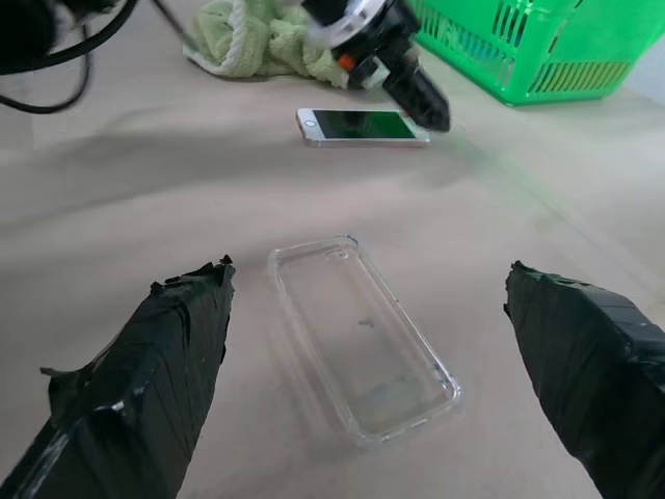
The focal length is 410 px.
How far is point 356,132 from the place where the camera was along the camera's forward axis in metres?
0.351

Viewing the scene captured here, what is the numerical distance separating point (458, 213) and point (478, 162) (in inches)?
3.46

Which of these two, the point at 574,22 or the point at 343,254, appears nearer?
the point at 343,254

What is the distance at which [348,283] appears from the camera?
0.240m

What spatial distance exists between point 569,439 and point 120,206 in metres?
0.258

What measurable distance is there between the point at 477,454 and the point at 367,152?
242mm

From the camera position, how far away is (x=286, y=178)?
0.991 feet

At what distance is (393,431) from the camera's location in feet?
0.596

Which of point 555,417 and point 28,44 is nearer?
point 555,417

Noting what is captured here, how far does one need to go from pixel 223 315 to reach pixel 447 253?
0.195m

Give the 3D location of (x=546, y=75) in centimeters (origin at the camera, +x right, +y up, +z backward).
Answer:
(24.1, 19.2, -44.8)

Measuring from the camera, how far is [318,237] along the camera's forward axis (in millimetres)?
260

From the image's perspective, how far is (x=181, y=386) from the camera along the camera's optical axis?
0.225ft

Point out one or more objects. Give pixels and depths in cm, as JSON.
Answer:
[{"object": "case", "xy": [365, 338], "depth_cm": 21.6}, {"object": "white smartphone", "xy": [363, 125], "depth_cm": 36.2}]

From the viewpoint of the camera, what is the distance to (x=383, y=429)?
7.16 inches

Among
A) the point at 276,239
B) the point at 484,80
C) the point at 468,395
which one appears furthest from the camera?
the point at 484,80

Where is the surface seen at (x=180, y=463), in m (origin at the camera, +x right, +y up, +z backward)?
(-0.025, -0.037, -0.070)

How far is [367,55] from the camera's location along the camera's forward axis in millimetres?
298
